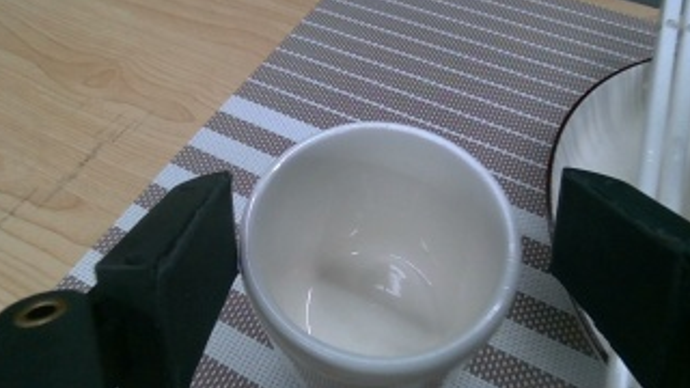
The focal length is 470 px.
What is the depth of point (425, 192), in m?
0.128
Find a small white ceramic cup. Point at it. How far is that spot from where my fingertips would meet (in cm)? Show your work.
Where the fingertips would meet: at (394, 193), depth ≈ 11.2 cm
Small white ceramic cup: at (382, 240), depth ≈ 13.1 cm
Ahead = object depth - fingertip depth = 13.1 - 11.2 = 1.9 cm
Right of the fingertips ≈ -0.2 cm
Down from the fingertips ≈ 1.4 cm
Distance = √(ahead² + right² + down²) = √(1.9² + (-0.2)² + 1.4²) = 2.4 cm
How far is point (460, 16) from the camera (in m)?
0.261
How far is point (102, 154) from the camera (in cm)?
20.3
